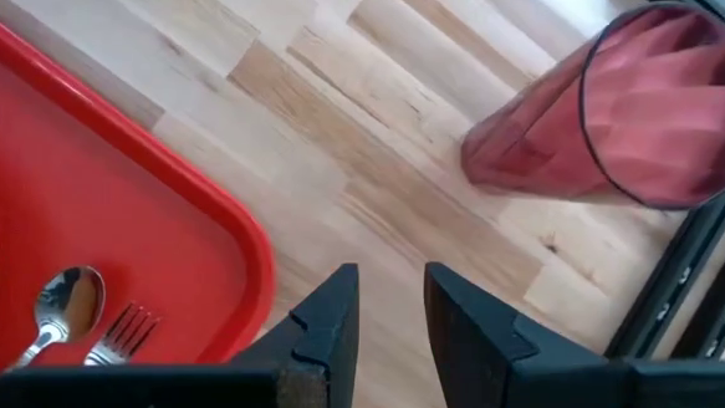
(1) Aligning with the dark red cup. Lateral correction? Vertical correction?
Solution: right 5.7 inches, up 0.6 inches
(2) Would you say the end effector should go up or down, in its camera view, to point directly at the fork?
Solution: down
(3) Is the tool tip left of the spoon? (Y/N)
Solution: N
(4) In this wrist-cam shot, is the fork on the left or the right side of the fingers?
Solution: left
